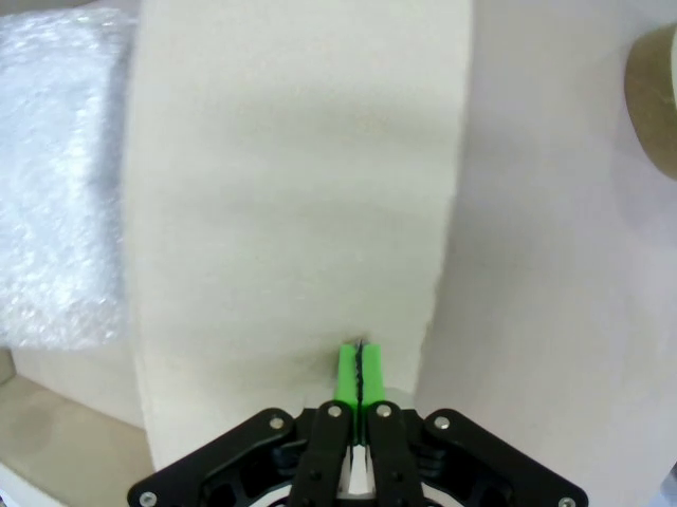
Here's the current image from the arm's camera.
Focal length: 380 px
Q: what's the gap in depth from the spot at [157, 370] to the spot at [36, 383]
A: about 14.4 centimeters
Q: Does the gap between the lens and the spot at [547, 371] exceed 50 centimeters? (yes/no)
A: no
Q: At what distance from the camera does the spot at [601, 255] appear?
A: about 20.8 centimeters
Q: What distance separates the spot at [591, 374] from the camera?
A: about 23.0 centimeters
Q: What's the camera depth reading for the spot at [69, 232]?
A: about 22.8 centimeters
Q: Now find how far the spot at [601, 255] is from the spot at [69, 232].
A: about 37.4 centimeters
Q: Based on this photo, what's the distance between the spot at [157, 370] and the spot at [547, 371]?
A: about 24.2 centimeters
